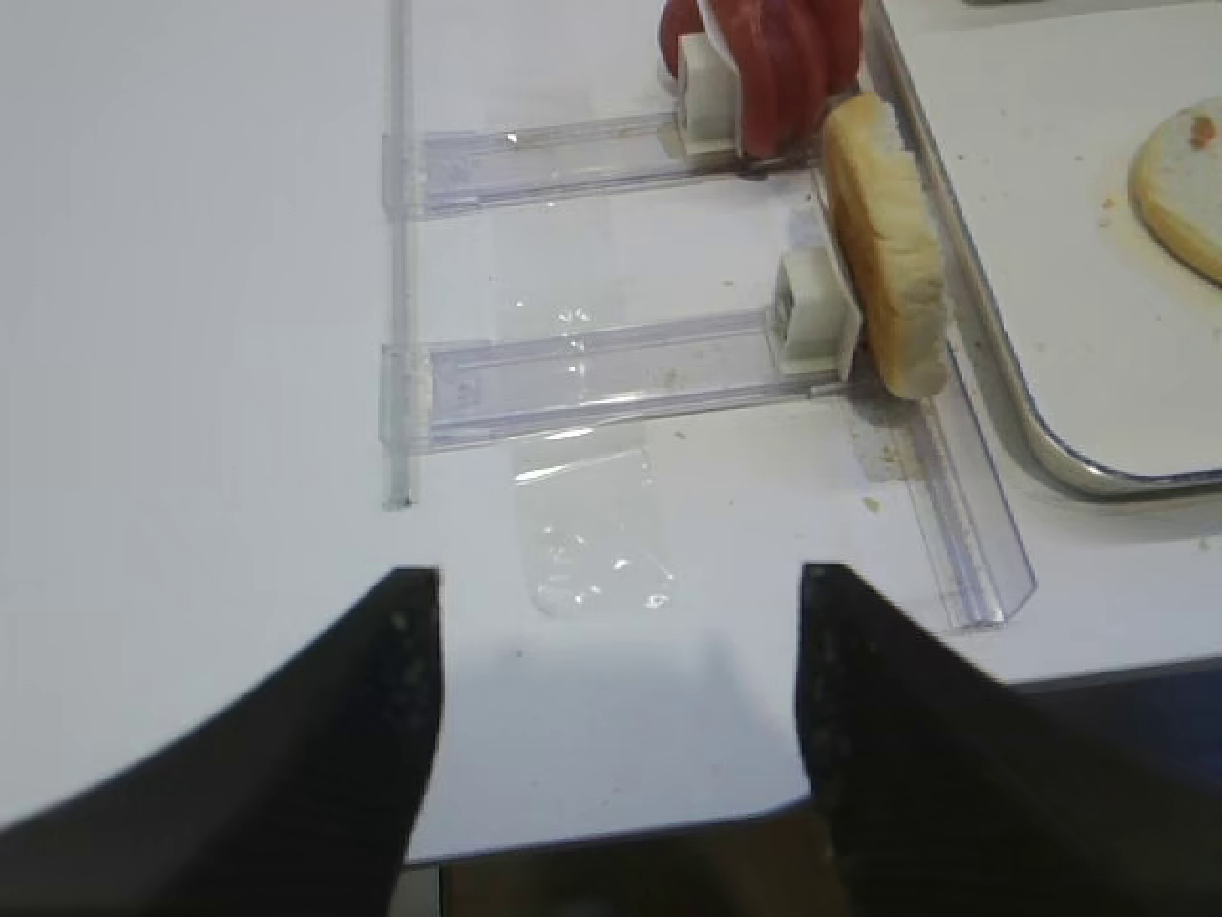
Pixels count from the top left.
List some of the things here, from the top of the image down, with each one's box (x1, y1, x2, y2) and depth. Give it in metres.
- clear acrylic rack: [382, 0, 1035, 627]; 0.316 m
- red tomato slice: [714, 0, 781, 159]; 0.316 m
- red tomato slice: [783, 2, 829, 143]; 0.322 m
- white plastic block: [678, 34, 739, 157]; 0.333 m
- bread slice: [823, 94, 947, 399]; 0.242 m
- bread slice: [1132, 97, 1222, 283]; 0.329 m
- white plastic block: [773, 246, 861, 378]; 0.286 m

